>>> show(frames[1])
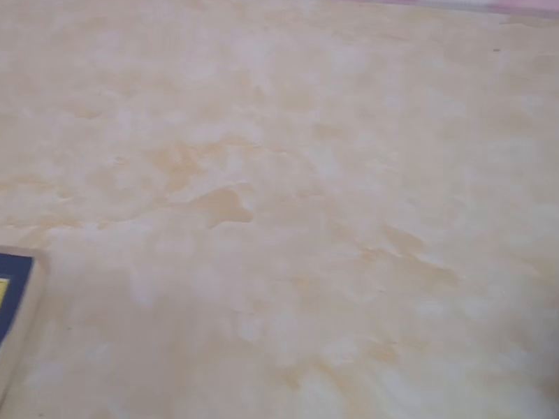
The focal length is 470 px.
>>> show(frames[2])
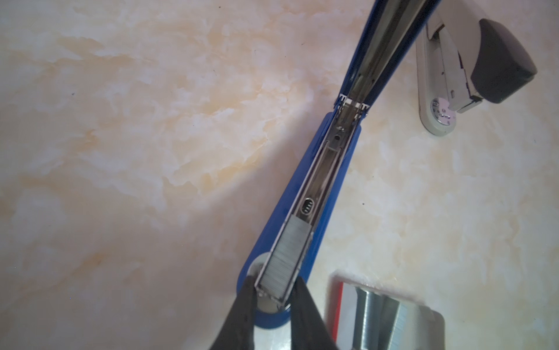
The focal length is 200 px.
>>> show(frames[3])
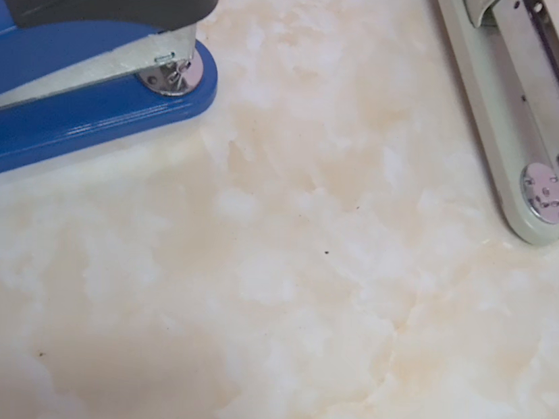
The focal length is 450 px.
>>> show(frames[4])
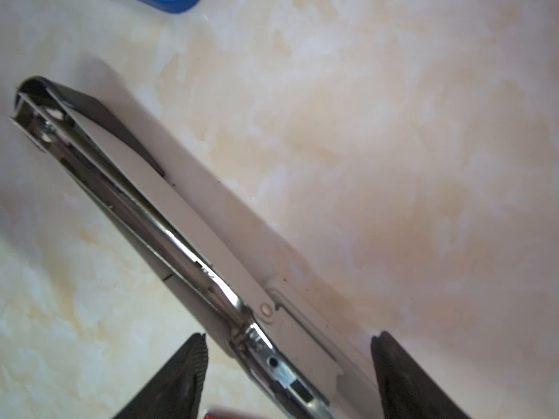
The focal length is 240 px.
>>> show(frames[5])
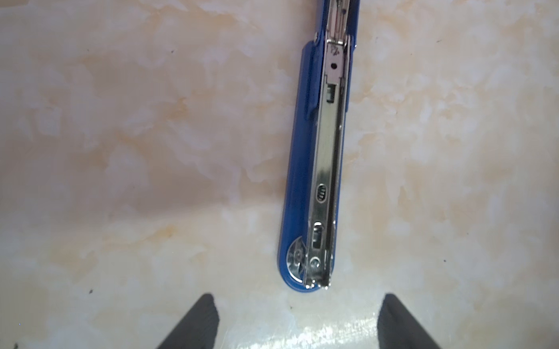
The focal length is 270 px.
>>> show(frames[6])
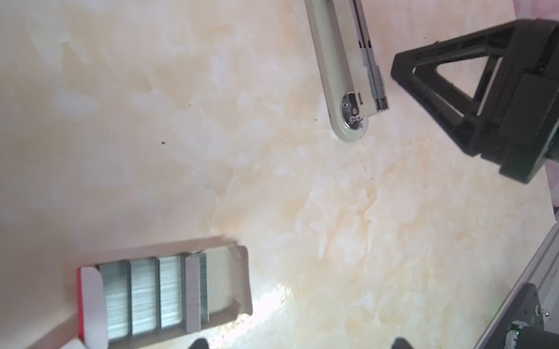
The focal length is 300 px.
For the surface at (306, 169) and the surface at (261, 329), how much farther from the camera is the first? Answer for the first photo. 7.1 cm
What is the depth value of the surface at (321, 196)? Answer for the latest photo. 22.3 cm
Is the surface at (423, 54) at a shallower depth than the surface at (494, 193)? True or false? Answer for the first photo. false
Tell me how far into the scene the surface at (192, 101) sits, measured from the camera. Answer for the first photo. 36.4 cm
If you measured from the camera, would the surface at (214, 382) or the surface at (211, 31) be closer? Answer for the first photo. the surface at (214, 382)
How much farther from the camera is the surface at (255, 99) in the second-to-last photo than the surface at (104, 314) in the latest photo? 3.6 cm
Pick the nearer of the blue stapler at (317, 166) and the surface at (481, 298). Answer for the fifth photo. the blue stapler at (317, 166)
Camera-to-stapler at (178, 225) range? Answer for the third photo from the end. 10.3 cm
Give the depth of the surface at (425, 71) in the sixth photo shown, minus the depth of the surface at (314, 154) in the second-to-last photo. 4.8 cm
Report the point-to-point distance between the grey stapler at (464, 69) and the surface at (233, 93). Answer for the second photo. 20.7 cm
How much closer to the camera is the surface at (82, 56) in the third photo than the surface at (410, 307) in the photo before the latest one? 3.9 cm
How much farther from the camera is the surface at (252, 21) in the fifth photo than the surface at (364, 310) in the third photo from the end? 6.6 cm
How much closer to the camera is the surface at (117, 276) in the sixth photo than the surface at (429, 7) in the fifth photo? 3.8 cm
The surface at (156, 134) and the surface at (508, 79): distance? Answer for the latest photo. 18.3 cm
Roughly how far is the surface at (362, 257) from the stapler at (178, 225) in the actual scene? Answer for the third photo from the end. 8.3 cm
